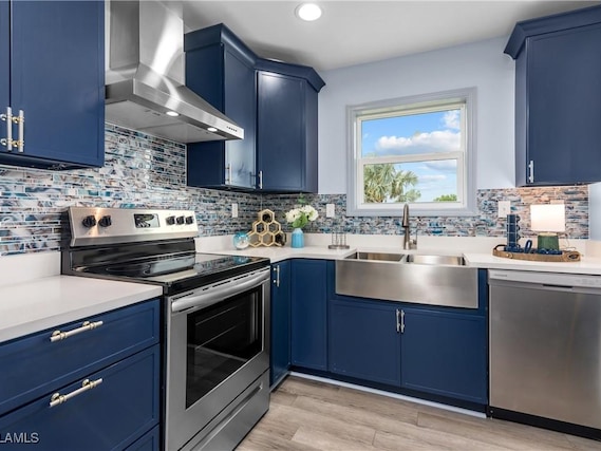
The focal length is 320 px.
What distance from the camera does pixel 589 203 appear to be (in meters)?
2.18

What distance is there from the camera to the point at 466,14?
2120mm

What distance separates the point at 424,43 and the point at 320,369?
8.46 ft

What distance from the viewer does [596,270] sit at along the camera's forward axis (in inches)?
64.8

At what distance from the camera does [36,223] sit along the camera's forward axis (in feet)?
4.83

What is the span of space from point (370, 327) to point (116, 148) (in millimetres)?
1915

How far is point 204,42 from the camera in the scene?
2178 millimetres

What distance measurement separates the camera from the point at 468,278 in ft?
6.23

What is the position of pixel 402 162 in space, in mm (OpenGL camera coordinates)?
(901, 556, -2804)

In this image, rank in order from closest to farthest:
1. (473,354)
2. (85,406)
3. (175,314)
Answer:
(85,406) → (175,314) → (473,354)

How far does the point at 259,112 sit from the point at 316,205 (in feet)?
3.18

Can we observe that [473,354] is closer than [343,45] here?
Yes

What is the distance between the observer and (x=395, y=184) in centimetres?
284

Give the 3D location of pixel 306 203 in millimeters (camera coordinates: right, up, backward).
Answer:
(61, 208, -3001)

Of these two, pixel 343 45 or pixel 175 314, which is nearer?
pixel 175 314

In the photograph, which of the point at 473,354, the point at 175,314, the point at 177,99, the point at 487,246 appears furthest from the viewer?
the point at 487,246

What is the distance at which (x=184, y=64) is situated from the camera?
7.37 ft

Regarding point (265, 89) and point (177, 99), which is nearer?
point (177, 99)

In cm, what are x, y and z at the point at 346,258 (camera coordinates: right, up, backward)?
(35, -24, -237)

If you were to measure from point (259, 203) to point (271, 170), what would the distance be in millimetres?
646

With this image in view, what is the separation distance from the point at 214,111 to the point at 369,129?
1.54m

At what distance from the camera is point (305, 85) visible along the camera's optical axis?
2713 millimetres

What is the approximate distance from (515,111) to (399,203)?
1065 millimetres
